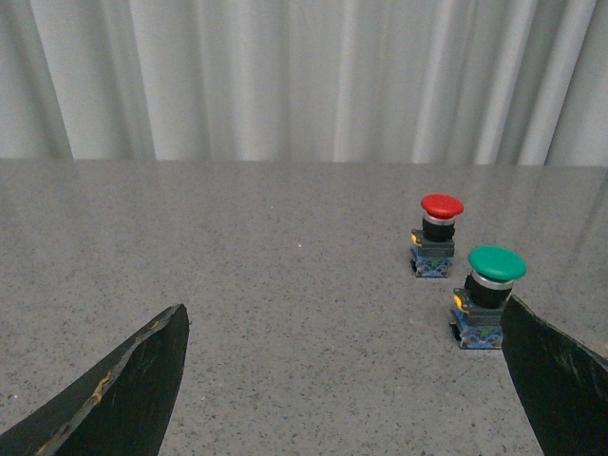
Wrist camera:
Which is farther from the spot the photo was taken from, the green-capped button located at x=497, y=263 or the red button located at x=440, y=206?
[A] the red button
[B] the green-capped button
A
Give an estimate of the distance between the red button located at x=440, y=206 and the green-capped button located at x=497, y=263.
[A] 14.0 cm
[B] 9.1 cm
B
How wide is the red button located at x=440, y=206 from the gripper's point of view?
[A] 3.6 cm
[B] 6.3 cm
A
